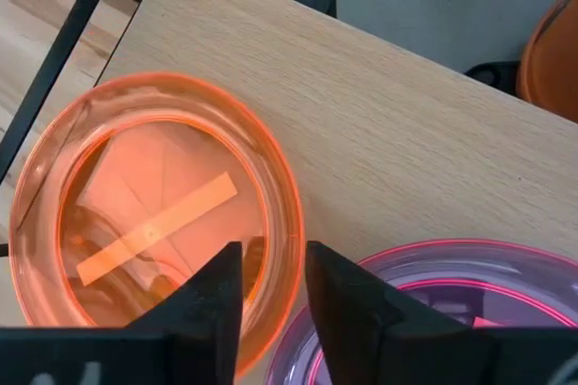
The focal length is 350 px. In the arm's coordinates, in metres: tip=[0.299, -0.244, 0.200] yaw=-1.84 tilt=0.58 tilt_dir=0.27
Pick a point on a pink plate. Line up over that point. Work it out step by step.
Pink plate: at (461, 310)
Going straight down, the gripper lands at: (305, 250)
Offset right in the picture ≈ 0.061 m
Offset up in the picture ≈ -0.023 m
Picture right, in the arm's axes = (cos(yaw), sin(yaw)) = (cos(-1.84), sin(-1.84)) = (-0.266, -0.964)
Picture up, in the arm's axes = (-sin(yaw), cos(yaw)) = (0.964, -0.266)
Move = offset right × picture right + offset up × picture up = 0.061 × (-0.266, -0.964) + (-0.023) × (0.964, -0.266) = (-0.038, -0.053) m
Goal = tip + move = (0.299, -0.244) + (-0.038, -0.053) = (0.261, -0.297) m
Length of the move = √((-0.038)² + (-0.053)²) = 0.065 m
Already lined up (within 0.02 m)? 0.065 ≥ 0.02, so no
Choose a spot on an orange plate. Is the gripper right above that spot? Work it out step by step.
Orange plate: at (156, 214)
Going straight down, the gripper lands at: (305, 250)
Offset right in the picture ≈ -0.075 m
Offset up in the picture ≈ 0.018 m
Picture right, in the arm's axes = (cos(yaw), sin(yaw)) = (cos(-1.84), sin(-1.84)) = (-0.266, -0.964)
Picture up, in the arm's axes = (-sin(yaw), cos(yaw)) = (0.964, -0.266)
Move = offset right × picture right + offset up × picture up = -0.075 × (-0.266, -0.964) + 0.018 × (0.964, -0.266) = (0.037, 0.068) m
Goal = tip + move = (0.299, -0.244) + (0.037, 0.068) = (0.336, -0.176) m
Length of the move = √(0.037² + 0.068²) = 0.077 m
Lined up (within 0.02 m)? 0.077 ≥ 0.02, so no
